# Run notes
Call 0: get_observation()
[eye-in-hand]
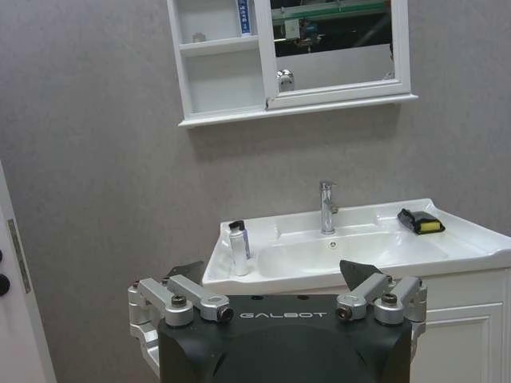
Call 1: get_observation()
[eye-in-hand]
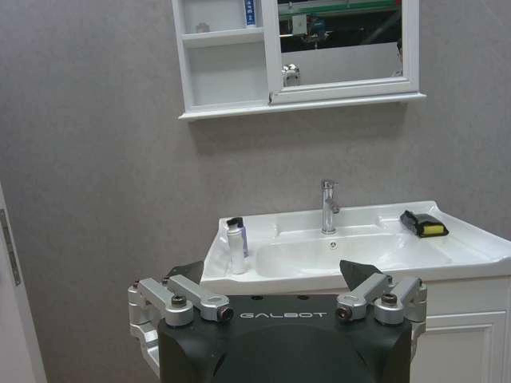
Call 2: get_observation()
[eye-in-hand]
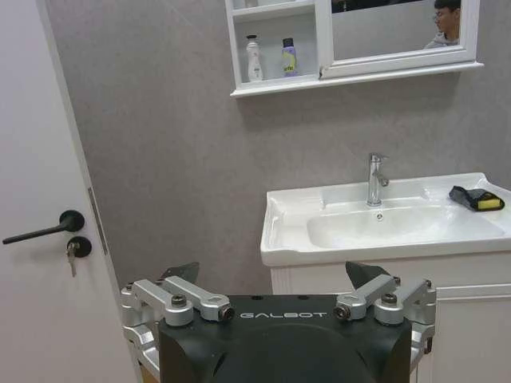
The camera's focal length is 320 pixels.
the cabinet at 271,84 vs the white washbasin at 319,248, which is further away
the cabinet
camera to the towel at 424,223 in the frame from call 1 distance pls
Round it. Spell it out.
ninety-nine centimetres
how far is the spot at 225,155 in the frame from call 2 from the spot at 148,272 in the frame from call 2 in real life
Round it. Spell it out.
sixty-four centimetres
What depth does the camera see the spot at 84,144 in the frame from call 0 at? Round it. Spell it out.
one hundred sixteen centimetres
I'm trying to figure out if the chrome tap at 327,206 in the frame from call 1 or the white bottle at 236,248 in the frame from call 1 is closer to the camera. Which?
the white bottle
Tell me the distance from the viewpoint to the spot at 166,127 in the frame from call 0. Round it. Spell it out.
one hundred fifteen centimetres
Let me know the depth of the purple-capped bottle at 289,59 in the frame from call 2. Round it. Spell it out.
one hundred two centimetres
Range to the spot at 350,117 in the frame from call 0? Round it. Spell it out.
one hundred fourteen centimetres
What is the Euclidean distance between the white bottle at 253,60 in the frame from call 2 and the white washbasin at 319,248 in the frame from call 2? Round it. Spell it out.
sixty-six centimetres
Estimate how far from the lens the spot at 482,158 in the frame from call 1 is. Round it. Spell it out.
one hundred fourteen centimetres
